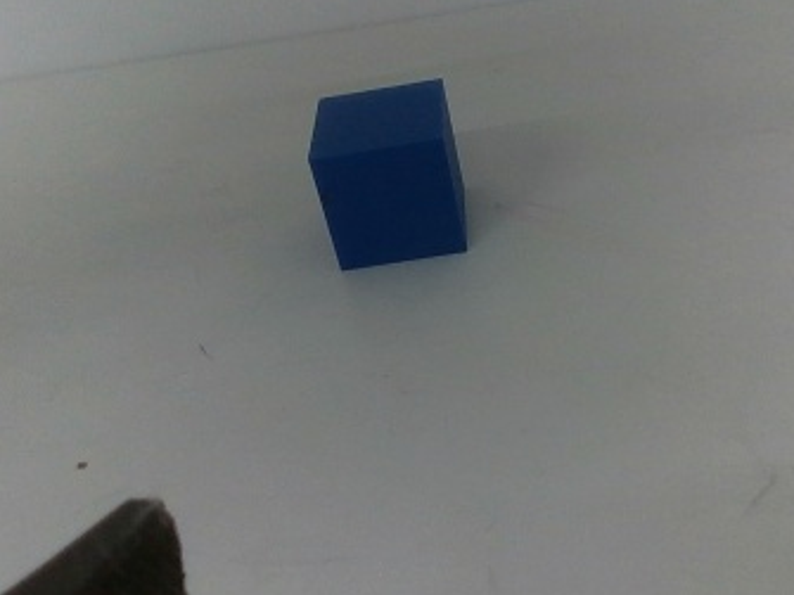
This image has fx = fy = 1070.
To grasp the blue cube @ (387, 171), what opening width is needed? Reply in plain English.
The span of the blue cube @ (387, 171) from edge to edge is 53 mm.
